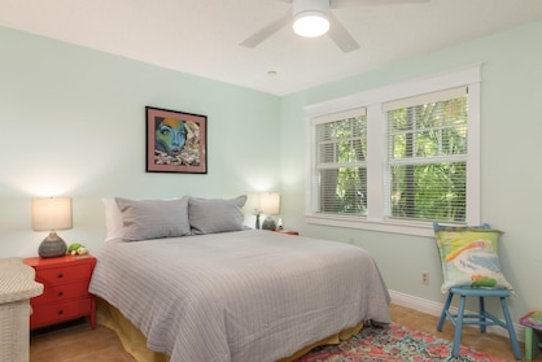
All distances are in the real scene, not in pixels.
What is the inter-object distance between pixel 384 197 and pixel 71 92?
321 centimetres

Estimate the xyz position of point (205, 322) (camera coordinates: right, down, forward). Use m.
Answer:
(-0.32, 0.72, 1.75)

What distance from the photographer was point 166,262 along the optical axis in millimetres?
2340

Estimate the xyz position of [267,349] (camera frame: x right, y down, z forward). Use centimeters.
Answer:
(-1, 98, 196)

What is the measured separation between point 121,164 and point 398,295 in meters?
3.14

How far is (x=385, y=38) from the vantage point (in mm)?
2887

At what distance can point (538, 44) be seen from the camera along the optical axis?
2470mm

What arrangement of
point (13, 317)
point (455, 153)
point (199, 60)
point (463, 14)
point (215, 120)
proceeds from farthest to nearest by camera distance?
point (215, 120) → point (199, 60) → point (455, 153) → point (463, 14) → point (13, 317)

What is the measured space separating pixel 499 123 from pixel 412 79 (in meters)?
0.94

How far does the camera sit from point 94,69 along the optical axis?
3.52 metres

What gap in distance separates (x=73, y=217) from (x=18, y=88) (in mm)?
1176

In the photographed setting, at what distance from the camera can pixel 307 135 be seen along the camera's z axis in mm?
4480

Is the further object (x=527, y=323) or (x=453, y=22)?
(x=453, y=22)

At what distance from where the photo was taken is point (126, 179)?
3706 mm

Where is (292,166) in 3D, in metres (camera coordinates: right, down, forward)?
(0.32, -0.19, 4.72)

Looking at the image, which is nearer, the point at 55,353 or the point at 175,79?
the point at 55,353

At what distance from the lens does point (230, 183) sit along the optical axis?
14.6 ft

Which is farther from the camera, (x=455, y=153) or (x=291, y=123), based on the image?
(x=291, y=123)

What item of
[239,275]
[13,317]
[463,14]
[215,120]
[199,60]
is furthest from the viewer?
[215,120]

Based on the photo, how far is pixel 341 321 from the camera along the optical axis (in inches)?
92.5

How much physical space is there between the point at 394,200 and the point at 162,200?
2.41 m

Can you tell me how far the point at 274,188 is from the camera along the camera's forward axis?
4.86 m

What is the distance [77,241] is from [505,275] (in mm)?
3810
